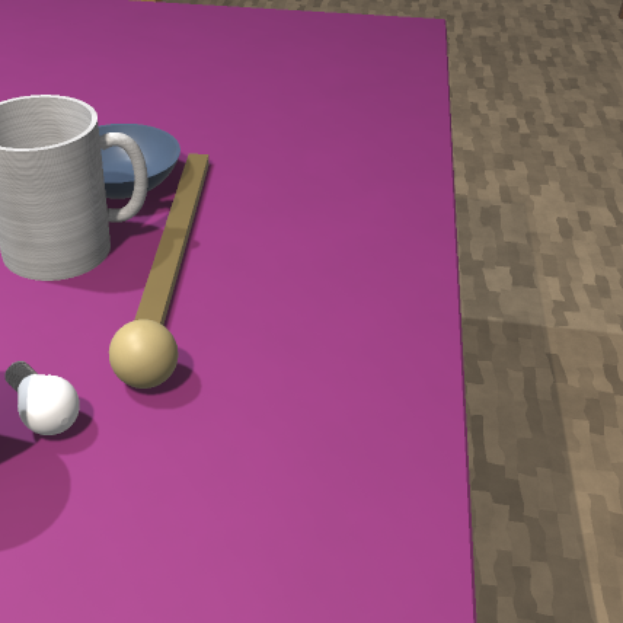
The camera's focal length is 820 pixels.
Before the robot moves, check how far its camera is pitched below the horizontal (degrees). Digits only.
38

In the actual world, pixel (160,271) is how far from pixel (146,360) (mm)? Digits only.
124

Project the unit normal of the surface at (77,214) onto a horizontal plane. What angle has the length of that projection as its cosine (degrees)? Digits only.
1

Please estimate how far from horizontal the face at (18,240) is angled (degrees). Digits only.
88

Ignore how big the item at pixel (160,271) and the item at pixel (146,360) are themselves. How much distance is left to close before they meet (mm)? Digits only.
15

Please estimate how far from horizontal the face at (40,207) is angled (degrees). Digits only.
89

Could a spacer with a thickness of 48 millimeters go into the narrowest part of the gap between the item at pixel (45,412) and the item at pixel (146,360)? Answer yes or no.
No.

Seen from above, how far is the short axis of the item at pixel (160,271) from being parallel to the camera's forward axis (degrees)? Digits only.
88

